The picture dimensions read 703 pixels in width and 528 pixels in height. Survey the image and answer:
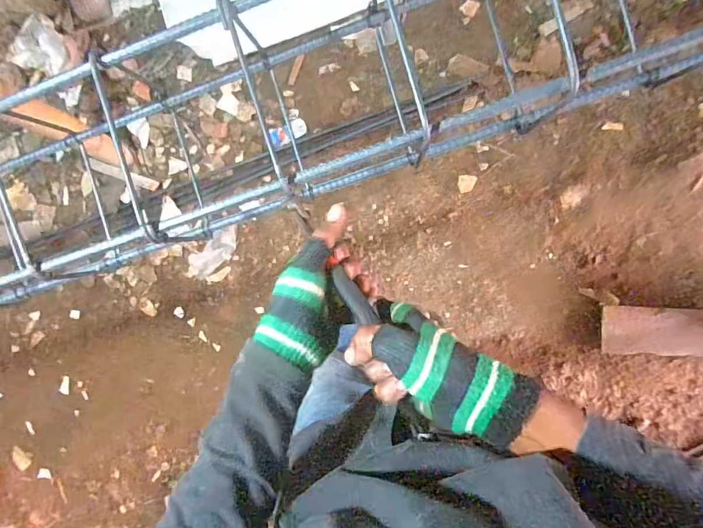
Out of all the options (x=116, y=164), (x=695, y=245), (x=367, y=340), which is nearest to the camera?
(x=367, y=340)

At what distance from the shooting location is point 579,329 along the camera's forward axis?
125.1 cm

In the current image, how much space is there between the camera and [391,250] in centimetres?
130.8

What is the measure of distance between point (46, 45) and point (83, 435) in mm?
1306

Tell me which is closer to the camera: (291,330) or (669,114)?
(291,330)

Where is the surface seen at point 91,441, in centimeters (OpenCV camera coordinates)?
(-90.4, 61.7, 145.3)

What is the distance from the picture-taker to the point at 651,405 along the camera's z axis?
4.022ft

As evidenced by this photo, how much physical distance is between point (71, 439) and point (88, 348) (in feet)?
1.067

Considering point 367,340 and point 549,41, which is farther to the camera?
point 549,41

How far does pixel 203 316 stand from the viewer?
4.584ft

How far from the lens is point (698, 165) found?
121.3 centimetres

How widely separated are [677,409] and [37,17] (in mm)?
2334

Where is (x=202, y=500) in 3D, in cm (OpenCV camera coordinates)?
(-11.8, 18.8, 33.6)

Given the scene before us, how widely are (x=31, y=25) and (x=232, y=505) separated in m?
1.776

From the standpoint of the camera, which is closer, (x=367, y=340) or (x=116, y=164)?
(x=367, y=340)

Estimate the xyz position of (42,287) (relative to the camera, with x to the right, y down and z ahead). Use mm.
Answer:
(-478, 37, 644)

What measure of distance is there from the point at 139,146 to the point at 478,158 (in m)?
1.099

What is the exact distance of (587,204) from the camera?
4.039ft

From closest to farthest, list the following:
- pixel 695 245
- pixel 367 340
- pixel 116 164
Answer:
pixel 367 340 < pixel 695 245 < pixel 116 164

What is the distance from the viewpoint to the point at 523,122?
0.558 m

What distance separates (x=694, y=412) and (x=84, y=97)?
2.114m

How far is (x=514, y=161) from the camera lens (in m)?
1.272

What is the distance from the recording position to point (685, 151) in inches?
47.79
